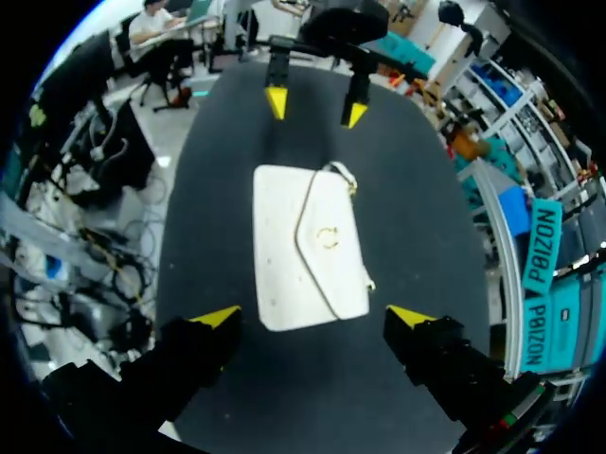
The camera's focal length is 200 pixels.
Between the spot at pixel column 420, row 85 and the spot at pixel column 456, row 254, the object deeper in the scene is the spot at pixel column 420, row 85.
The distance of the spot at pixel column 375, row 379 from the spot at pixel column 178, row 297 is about 31.0 centimetres.
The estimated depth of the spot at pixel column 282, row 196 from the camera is 23.8 centimetres.
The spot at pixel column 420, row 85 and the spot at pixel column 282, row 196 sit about 365.6 centimetres from each other.
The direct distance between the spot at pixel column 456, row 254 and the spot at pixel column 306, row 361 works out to 37.5 centimetres.
